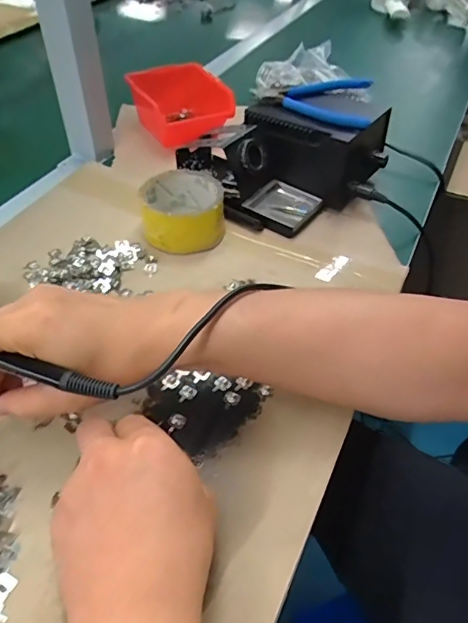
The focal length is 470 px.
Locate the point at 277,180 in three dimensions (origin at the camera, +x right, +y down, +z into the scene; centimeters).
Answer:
(5.2, -15.7, 56.8)

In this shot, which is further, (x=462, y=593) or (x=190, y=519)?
(x=462, y=593)

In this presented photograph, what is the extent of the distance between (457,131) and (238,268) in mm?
1017

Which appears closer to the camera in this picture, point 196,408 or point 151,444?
point 151,444

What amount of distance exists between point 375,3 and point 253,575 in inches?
50.07

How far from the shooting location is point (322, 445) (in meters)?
0.348

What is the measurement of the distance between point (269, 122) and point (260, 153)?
0.114 feet

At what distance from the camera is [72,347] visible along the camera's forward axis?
0.283m

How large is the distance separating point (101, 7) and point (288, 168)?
0.971 meters

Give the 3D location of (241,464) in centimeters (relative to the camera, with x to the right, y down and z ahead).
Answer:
(0.5, 11.1, 33.8)

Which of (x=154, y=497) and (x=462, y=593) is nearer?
(x=154, y=497)

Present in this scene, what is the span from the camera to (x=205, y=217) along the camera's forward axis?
0.477m

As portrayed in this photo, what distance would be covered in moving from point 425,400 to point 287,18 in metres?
2.596

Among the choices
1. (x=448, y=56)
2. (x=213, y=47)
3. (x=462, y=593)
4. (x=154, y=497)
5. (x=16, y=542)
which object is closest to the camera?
(x=154, y=497)

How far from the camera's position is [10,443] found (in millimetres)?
343

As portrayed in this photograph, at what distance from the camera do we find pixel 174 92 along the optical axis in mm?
712

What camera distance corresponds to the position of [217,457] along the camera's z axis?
34.4cm

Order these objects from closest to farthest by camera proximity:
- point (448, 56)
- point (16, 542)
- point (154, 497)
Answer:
point (154, 497) < point (16, 542) < point (448, 56)

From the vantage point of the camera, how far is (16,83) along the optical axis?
53.28 inches

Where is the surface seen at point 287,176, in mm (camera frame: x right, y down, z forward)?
(63, -158, 557)

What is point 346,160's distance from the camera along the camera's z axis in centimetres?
52.4

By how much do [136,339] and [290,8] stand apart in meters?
2.510

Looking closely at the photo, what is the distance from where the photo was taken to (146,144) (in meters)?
0.660
